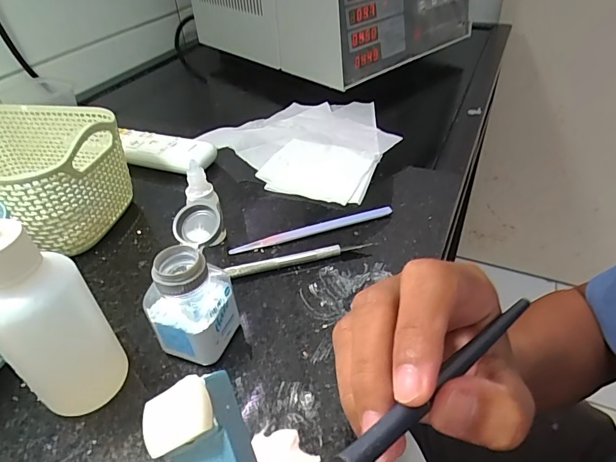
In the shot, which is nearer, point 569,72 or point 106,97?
point 106,97

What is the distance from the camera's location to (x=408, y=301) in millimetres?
148

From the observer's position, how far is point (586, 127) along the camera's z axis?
1.03m

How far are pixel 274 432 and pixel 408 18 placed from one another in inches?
23.59

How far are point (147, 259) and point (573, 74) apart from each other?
105.9 cm

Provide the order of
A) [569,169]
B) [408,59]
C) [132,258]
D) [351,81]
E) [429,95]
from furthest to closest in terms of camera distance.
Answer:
[569,169] > [429,95] > [408,59] > [351,81] > [132,258]

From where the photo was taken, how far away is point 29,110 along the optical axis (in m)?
0.37

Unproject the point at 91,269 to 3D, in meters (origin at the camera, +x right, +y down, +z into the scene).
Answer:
(-0.170, 0.031, 0.330)

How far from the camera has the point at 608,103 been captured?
1.01 m

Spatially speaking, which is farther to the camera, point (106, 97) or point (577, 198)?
point (577, 198)

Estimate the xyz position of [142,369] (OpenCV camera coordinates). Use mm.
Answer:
(-102, 86, 259)

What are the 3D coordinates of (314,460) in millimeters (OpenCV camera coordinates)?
(3, 116, 213)

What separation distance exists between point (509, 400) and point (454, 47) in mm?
706

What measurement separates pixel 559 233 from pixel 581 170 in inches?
7.68

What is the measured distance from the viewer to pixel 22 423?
0.773ft

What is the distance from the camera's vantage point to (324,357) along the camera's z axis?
0.851 ft

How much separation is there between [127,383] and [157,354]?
0.02 meters

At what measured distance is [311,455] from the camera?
0.707 feet

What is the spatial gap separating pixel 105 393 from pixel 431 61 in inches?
25.92

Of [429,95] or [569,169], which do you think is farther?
[569,169]

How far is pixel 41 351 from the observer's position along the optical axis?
0.20 meters

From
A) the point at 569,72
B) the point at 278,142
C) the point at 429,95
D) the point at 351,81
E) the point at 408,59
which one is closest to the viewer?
the point at 278,142

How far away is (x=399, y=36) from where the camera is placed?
618 mm
